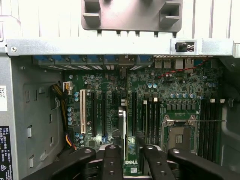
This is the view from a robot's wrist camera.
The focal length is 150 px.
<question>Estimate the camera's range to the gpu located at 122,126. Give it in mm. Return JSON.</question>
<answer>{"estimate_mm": 230}</answer>
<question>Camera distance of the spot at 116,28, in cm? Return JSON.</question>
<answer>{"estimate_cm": 30.3}</answer>
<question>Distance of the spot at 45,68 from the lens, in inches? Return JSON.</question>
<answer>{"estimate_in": 8.6}</answer>
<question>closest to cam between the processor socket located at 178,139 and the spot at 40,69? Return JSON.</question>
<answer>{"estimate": "spot at 40,69"}</answer>
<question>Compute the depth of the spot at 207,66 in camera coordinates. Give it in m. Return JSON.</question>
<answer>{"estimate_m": 0.296}</answer>
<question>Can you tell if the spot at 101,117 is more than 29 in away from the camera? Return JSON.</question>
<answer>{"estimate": false}</answer>
